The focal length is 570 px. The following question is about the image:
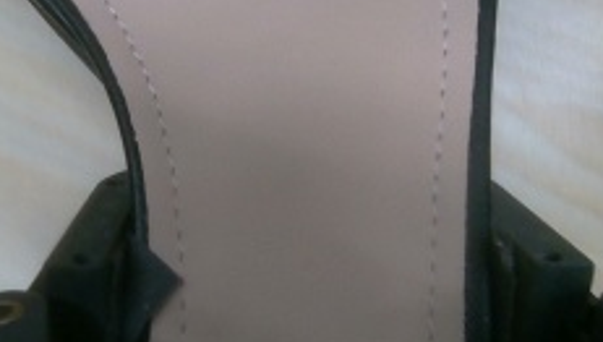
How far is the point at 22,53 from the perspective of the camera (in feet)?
0.477

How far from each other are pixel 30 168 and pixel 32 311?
0.320ft

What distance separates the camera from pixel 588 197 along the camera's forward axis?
0.151 meters

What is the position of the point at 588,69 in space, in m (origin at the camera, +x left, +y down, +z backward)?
(-0.071, -0.025, -0.149)

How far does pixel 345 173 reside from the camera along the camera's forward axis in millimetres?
78

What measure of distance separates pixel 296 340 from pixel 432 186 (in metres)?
0.028

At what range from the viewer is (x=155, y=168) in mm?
76

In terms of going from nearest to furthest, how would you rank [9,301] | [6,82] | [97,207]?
[9,301], [97,207], [6,82]

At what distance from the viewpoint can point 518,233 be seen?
3.23 inches

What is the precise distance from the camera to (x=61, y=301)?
2.68 inches

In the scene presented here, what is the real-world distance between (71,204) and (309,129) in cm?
9.7

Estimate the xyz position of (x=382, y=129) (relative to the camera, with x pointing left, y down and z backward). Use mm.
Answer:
(-11, -6, -78)

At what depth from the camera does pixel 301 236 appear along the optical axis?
78 mm

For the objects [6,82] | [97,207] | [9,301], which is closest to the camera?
[9,301]

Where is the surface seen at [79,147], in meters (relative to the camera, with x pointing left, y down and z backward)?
(0.060, -0.006, -0.148)

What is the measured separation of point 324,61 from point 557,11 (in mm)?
95

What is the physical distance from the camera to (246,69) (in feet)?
0.251

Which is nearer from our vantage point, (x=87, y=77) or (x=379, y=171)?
(x=379, y=171)

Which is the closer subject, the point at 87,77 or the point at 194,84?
the point at 194,84

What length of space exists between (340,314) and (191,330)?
0.067ft

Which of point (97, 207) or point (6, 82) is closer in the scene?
point (97, 207)

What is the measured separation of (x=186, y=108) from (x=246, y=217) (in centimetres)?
1.7

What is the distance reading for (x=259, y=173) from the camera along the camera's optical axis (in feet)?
0.253
